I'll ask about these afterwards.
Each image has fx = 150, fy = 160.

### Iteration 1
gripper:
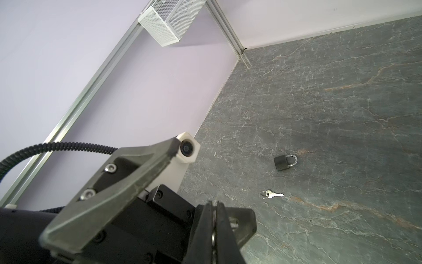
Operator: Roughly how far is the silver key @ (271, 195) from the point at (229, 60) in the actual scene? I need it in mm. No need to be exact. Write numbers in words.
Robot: six hundred seventeen millimetres

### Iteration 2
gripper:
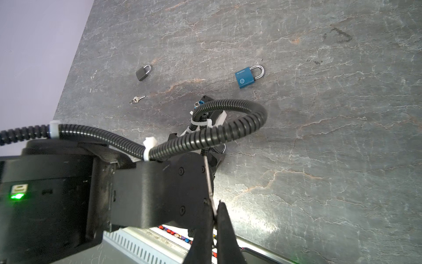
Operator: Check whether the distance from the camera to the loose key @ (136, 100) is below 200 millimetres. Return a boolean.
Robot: false

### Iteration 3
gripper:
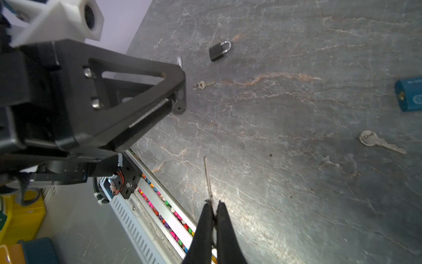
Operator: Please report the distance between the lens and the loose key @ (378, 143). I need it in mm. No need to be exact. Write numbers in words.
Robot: one hundred eighty-three millimetres

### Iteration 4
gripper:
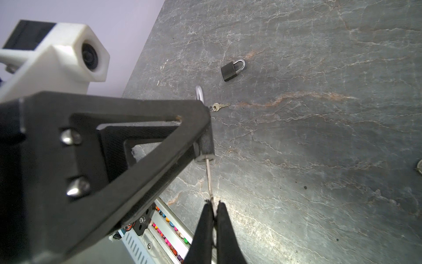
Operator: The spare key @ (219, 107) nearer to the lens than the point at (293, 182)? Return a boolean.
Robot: false
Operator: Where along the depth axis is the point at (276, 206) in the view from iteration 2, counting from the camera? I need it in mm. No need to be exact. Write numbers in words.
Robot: two hundred eighty millimetres
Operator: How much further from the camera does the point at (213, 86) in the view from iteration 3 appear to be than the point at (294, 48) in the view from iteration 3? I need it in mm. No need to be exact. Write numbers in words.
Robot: sixty-one millimetres

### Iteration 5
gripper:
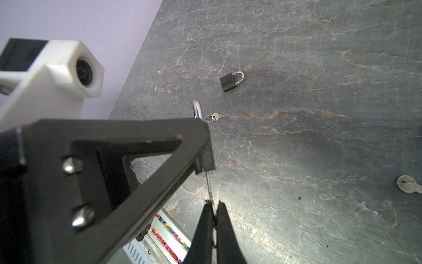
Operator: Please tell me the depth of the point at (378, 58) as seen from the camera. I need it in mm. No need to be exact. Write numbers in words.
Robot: two hundred twenty-three millimetres
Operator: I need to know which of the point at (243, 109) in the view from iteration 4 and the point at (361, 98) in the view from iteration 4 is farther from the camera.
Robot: the point at (243, 109) in the view from iteration 4
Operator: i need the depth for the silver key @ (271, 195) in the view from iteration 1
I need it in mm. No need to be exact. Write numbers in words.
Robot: three hundred forty-seven millimetres
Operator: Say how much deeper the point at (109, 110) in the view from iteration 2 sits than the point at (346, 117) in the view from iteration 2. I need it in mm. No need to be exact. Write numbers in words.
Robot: two hundred three millimetres
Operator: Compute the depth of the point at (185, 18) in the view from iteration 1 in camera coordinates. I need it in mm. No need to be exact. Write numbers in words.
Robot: four hundred thirty-six millimetres
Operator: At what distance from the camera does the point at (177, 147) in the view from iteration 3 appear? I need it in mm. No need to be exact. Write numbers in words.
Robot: three hundred twenty-seven millimetres
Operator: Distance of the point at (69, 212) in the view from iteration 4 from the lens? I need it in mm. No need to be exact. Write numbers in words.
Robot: fifty-four millimetres
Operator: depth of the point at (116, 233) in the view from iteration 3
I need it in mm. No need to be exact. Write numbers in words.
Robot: three hundred fifty millimetres
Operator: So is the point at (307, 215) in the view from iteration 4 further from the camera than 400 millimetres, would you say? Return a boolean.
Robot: false
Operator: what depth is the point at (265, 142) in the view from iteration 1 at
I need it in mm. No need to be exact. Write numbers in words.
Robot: four hundred twenty-two millimetres
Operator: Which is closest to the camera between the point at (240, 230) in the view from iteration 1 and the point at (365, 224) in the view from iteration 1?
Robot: the point at (240, 230) in the view from iteration 1
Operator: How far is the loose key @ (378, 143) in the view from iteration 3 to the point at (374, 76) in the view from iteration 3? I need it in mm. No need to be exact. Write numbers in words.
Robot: eighty-seven millimetres
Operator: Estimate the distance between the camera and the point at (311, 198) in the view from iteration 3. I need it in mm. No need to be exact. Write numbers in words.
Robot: two hundred three millimetres
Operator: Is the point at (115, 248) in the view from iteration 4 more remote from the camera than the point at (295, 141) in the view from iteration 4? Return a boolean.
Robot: true
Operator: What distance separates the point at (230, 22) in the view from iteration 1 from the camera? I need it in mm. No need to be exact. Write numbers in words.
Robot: six hundred seventy-four millimetres
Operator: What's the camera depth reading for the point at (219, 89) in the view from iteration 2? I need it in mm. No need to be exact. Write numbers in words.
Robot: three hundred sixty-two millimetres
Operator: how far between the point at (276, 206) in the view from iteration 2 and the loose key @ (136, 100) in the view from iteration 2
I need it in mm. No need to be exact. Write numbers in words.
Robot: four hundred thirty-eight millimetres
